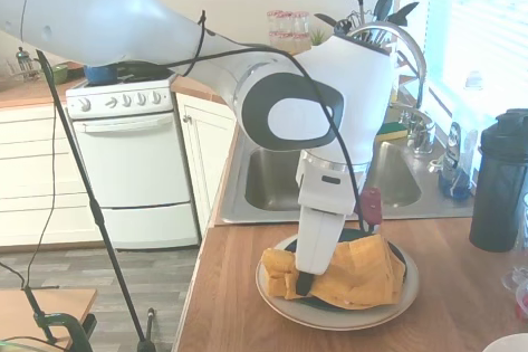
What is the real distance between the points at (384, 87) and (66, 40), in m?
0.321
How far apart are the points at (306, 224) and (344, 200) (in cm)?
4.9
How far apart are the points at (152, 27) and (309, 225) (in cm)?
27.5
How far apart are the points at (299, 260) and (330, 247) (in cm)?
4.0
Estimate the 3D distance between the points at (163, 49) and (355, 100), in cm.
22.5
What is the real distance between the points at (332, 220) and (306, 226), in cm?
2.9
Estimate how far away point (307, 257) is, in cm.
50.2
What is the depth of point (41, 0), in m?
0.355
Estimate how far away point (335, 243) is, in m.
0.489
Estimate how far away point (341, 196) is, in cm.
48.0
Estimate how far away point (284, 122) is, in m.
0.450
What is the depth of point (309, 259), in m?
0.503
